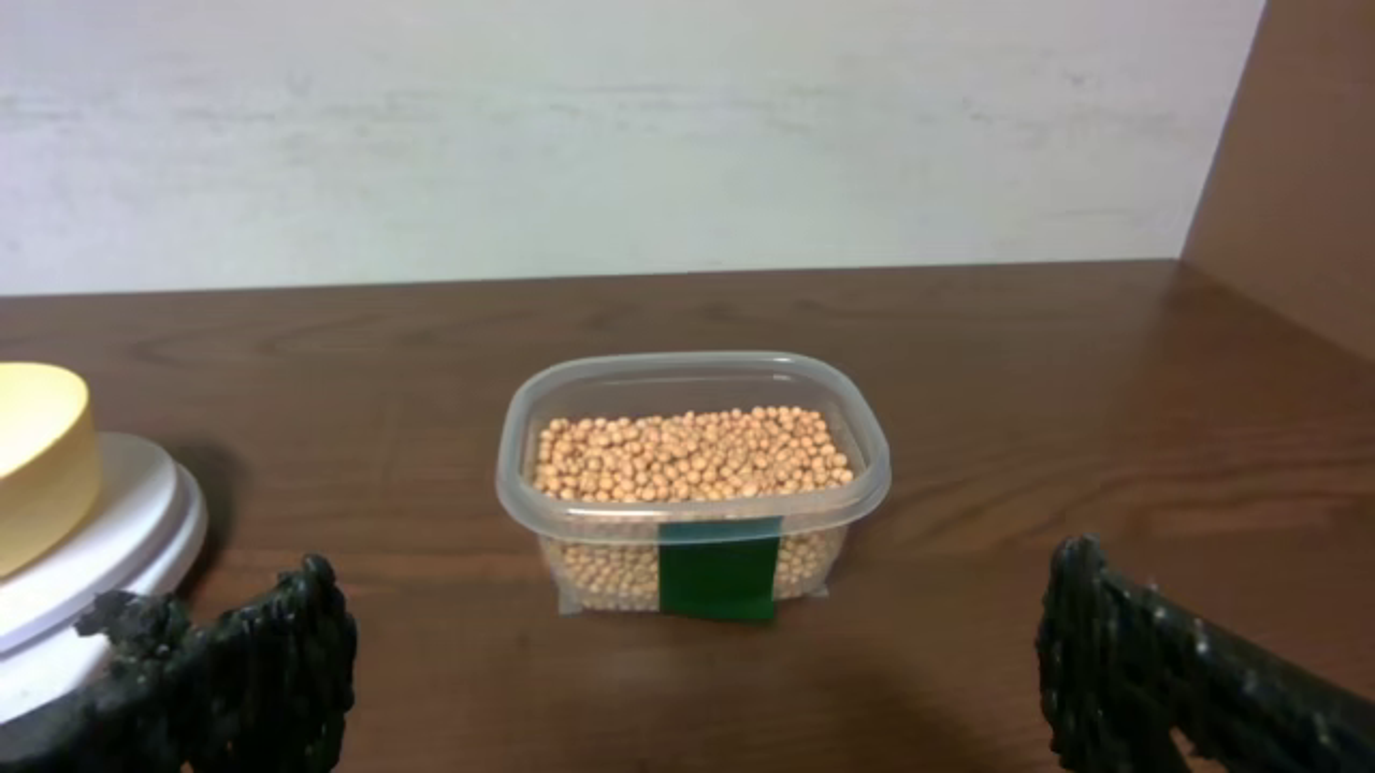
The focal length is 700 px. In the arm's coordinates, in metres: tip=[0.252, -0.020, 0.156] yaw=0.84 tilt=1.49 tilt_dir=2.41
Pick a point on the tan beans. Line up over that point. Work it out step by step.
Tan beans: pixel (688, 454)
Where the gripper would land: below the picture
Offset right in the picture ~ 0.000 m
Offset up in the picture ~ 0.186 m
Picture right, in the arm's axes = (cos(yaw), sin(yaw)) = (cos(0.84), sin(0.84)) = (0.667, 0.745)
Picture up, in the arm's axes = (-sin(yaw), cos(yaw)) = (-0.745, 0.667)
Move = offset right * picture right + offset up * picture up = 0.000 * (0.667, 0.745) + 0.186 * (-0.745, 0.667) = (-0.139, 0.124) m
Target = tip + move = (0.252, -0.020) + (-0.139, 0.124) = (0.113, 0.104) m
Length of the move = sqrt((-0.139)**2 + 0.124**2) = 0.186 m
Lined up before the move (within 0.02 m)? 0.186 >= 0.02, so no
